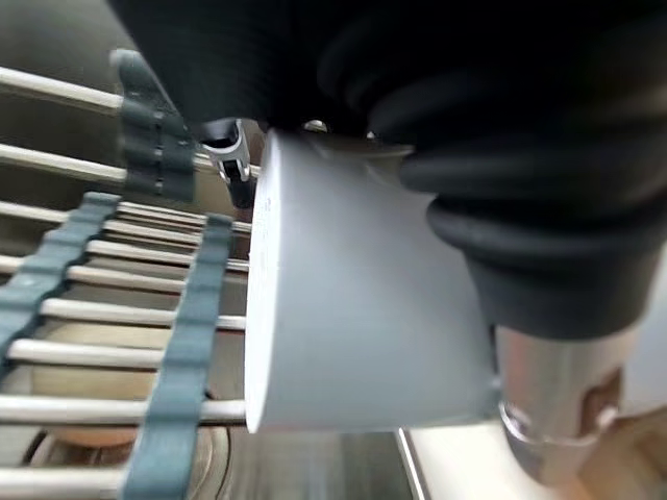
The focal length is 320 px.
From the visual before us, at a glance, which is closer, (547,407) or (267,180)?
(547,407)

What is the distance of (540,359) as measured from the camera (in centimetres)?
6.1

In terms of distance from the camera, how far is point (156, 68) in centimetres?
7.2

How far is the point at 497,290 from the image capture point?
0.187 ft

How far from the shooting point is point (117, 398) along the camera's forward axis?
0.241 feet

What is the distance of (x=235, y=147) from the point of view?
5.21 inches

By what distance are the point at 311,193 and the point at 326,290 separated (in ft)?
0.07

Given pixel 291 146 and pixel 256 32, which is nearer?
pixel 256 32

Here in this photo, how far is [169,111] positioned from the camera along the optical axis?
13.8 centimetres

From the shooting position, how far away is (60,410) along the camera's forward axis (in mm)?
58

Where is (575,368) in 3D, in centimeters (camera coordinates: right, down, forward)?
(4.3, 1.8, 5.9)

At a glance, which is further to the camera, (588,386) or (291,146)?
(291,146)

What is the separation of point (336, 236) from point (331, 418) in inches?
1.62

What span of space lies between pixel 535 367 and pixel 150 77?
6.38 inches

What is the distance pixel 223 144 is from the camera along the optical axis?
131mm

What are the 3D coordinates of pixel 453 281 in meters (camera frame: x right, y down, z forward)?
(0.026, 0.003, 0.075)

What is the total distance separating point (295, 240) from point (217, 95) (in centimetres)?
4.4

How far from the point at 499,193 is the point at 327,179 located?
0.04 m

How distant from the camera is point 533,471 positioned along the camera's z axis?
7.8 cm

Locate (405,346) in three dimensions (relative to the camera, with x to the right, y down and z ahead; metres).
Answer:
(0.014, 0.017, 0.071)

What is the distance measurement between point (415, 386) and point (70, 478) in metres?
0.07
